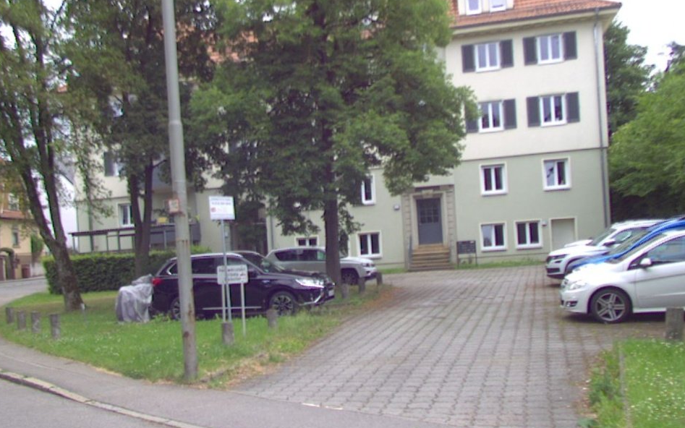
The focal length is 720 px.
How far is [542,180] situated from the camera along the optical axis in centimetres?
3552

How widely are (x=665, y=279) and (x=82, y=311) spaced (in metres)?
17.1

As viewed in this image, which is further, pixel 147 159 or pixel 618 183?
pixel 618 183

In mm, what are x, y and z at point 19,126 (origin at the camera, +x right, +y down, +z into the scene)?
(-9805, -2602, 21359)

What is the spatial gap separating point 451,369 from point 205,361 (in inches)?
139

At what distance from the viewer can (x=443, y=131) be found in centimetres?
1984

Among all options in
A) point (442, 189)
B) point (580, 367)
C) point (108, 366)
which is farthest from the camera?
point (442, 189)

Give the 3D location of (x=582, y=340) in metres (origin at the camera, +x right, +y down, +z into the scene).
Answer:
(3.65, 1.90, 11.28)

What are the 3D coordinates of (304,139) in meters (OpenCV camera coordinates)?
(-1.13, -2.06, 20.72)

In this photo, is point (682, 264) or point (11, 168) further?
point (11, 168)

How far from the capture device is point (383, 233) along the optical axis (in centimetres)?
3654

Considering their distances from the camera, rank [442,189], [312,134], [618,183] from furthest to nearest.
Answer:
1. [442,189]
2. [618,183]
3. [312,134]

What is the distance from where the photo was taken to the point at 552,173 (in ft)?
118

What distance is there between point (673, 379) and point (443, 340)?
4.99 metres

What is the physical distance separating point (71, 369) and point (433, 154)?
11.6 m

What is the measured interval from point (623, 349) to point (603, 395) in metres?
2.32

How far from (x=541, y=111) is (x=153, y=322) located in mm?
24070

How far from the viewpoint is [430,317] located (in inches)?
616

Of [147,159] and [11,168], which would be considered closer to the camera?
[11,168]

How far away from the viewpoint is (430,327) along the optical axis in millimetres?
14094

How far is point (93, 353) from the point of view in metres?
11.8

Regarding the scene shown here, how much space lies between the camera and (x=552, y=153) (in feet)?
117

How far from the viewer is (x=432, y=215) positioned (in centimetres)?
4061
